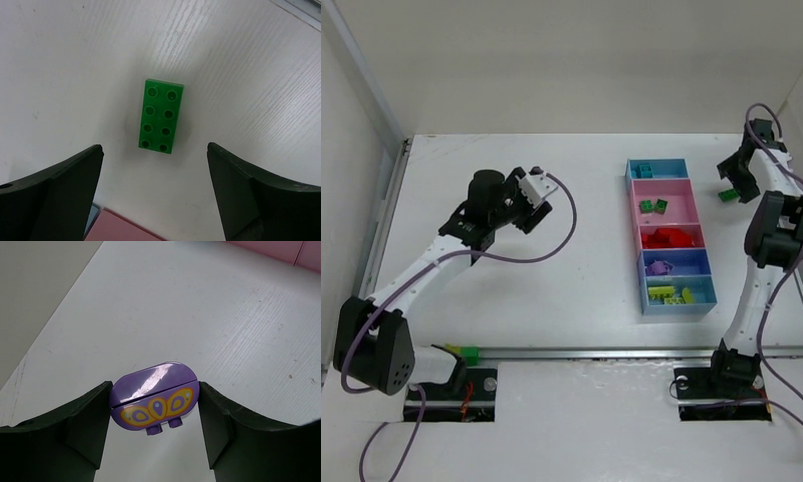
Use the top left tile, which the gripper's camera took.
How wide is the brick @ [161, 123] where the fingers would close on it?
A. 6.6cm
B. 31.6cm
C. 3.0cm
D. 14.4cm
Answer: C
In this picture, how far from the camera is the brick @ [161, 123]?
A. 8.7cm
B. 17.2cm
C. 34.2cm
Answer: B
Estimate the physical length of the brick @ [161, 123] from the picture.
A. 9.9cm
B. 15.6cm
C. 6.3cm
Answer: C
